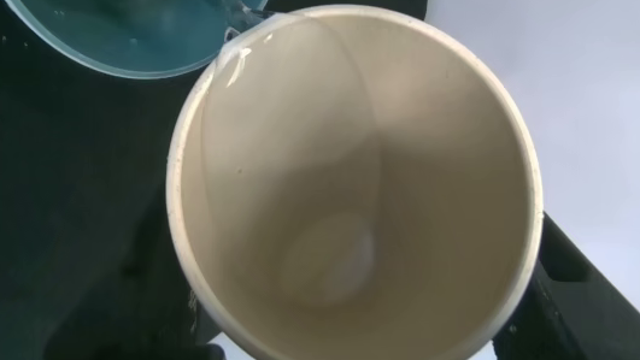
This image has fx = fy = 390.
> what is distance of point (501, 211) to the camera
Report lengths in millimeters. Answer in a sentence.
The depth is 86 millimeters.
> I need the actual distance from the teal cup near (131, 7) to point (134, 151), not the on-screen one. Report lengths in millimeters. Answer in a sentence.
It's about 105 millimeters.
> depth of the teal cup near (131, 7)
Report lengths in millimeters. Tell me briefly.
144 millimeters from the camera.
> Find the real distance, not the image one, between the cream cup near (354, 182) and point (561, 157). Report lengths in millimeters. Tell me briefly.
Approximately 387 millimeters.
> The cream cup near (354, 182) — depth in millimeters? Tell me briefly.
Looks like 125 millimeters.
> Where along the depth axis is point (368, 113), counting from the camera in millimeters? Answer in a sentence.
It's about 111 millimeters away.
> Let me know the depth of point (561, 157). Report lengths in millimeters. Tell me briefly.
422 millimeters or so.
